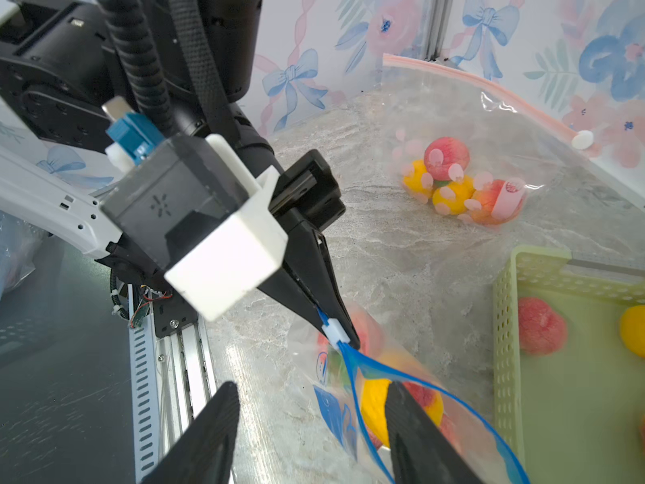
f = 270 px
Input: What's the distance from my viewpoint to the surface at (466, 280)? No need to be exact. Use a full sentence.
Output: The distance from the camera to the surface at (466, 280) is 43 centimeters.
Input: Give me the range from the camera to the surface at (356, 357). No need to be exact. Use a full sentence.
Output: The distance between the lens and the surface at (356, 357) is 15 centimeters.
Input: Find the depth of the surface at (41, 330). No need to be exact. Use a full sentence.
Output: The surface at (41, 330) sits 48 centimeters from the camera.
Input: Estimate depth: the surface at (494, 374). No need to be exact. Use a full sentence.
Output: Relative to the camera, the surface at (494, 374) sits at a depth of 36 centimeters.
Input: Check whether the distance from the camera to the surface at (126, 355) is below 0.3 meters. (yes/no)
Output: no
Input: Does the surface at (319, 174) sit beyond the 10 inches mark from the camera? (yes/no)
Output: no
